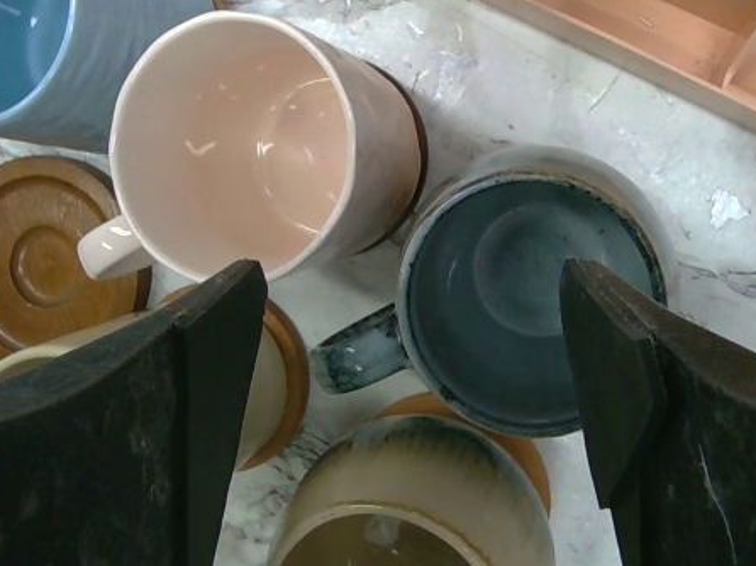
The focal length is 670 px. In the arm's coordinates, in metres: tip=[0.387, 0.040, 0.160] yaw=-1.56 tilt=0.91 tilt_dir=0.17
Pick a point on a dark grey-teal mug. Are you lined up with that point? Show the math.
Dark grey-teal mug: pixel (504, 356)
Spot straight below the gripper: (469, 244)
Offset right in the picture ~ 0.013 m
Offset up in the picture ~ -0.038 m
Picture right, in the arm's axes = (cos(yaw), sin(yaw)) = (cos(-1.56), sin(-1.56)) = (0.011, -1.000)
Picture up, in the arm's axes = (-sin(yaw), cos(yaw)) = (1.000, 0.011)
Move = offset right * picture right + offset up * picture up = 0.013 * (0.011, -1.000) + (-0.038) * (1.000, 0.011) = (-0.038, -0.013) m
Target = tip + move = (0.387, 0.040) + (-0.038, -0.013) = (0.349, 0.027) m
Distance to move = sqrt((-0.038)**2 + (-0.013)**2) = 0.040 m
Lined up (within 0.02 m)? 0.040 >= 0.02, so no
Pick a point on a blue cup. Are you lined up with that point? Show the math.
Blue cup: pixel (34, 0)
Spot straight below the gripper: (469, 244)
Offset right in the picture ~ -0.208 m
Offset up in the picture ~ 0.108 m
Picture right, in the arm's axes = (cos(yaw), sin(yaw)) = (cos(-1.56), sin(-1.56)) = (0.011, -1.000)
Picture up, in the arm's axes = (-sin(yaw), cos(yaw)) = (1.000, 0.011)
Move = offset right * picture right + offset up * picture up = -0.208 * (0.011, -1.000) + 0.108 * (1.000, 0.011) = (0.106, 0.209) m
Target = tip + move = (0.387, 0.040) + (0.106, 0.209) = (0.493, 0.249) m
Distance to move = sqrt(0.106**2 + 0.209**2) = 0.234 m
Lined up (within 0.02 m)? 0.234 >= 0.02, so no
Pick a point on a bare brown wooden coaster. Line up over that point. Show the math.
Bare brown wooden coaster: pixel (22, 292)
Spot straight below the gripper: (469, 244)
Offset right in the picture ~ -0.233 m
Offset up in the picture ~ -0.030 m
Picture right, in the arm's axes = (cos(yaw), sin(yaw)) = (cos(-1.56), sin(-1.56)) = (0.011, -1.000)
Picture up, in the arm's axes = (-sin(yaw), cos(yaw)) = (1.000, 0.011)
Move = offset right * picture right + offset up * picture up = -0.233 * (0.011, -1.000) + (-0.030) * (1.000, 0.011) = (-0.033, 0.233) m
Target = tip + move = (0.387, 0.040) + (-0.033, 0.233) = (0.354, 0.273) m
Distance to move = sqrt((-0.033)**2 + 0.233**2) = 0.235 m
Lined up already (within 0.02 m)? 0.235 >= 0.02, so no
